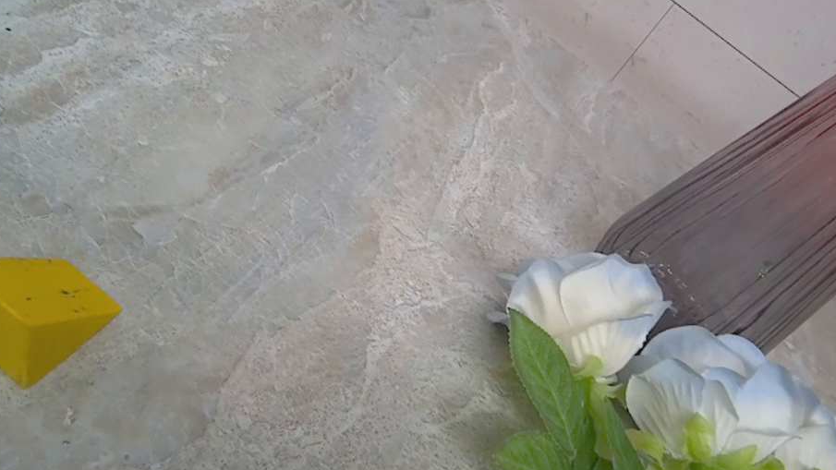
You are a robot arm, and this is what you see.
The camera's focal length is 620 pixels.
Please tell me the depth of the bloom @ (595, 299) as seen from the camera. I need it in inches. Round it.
11 inches
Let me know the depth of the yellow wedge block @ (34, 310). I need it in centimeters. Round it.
18 centimeters
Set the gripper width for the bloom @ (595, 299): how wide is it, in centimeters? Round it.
6 centimeters
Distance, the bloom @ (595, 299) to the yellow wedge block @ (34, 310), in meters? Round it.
0.21 meters
